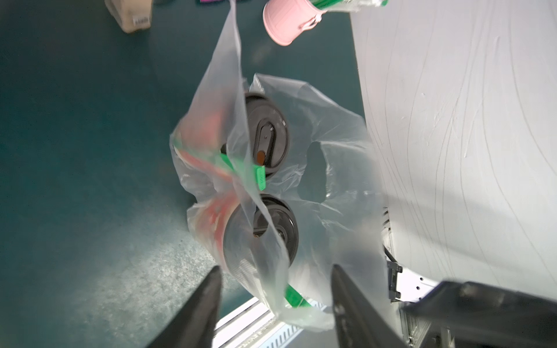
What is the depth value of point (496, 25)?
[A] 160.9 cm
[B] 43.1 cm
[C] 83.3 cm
B

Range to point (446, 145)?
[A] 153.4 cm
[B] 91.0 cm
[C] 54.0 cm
C

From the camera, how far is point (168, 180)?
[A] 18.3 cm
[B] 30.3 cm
B

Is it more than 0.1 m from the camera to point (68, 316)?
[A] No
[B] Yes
B

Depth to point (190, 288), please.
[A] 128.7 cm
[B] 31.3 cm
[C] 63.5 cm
B

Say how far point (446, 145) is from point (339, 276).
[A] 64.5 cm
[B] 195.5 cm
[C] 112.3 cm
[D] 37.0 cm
A

